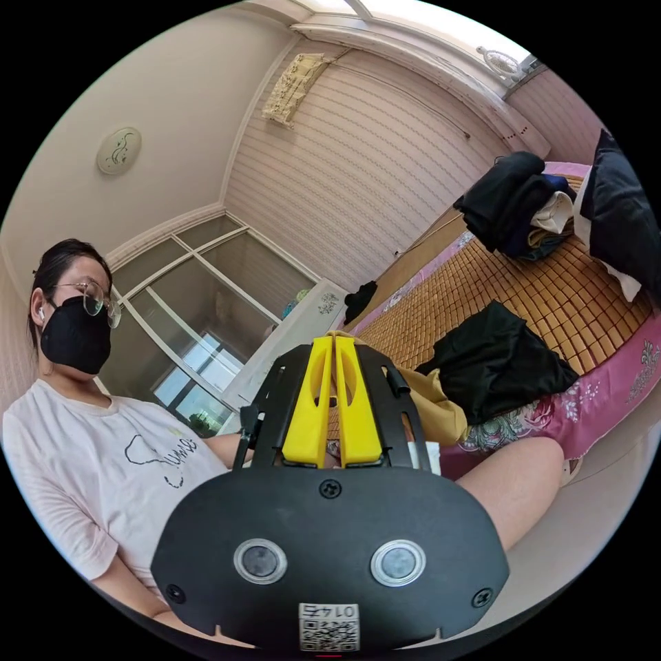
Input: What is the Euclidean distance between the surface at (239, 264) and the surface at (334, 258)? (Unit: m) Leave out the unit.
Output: 1.098
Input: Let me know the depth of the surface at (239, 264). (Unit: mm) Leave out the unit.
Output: 1990
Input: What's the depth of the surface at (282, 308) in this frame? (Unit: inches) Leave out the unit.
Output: 80.8
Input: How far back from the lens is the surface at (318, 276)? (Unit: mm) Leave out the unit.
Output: 2345
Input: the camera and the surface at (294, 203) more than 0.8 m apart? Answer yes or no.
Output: Yes
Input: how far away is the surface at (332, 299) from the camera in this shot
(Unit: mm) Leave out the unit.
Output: 2126
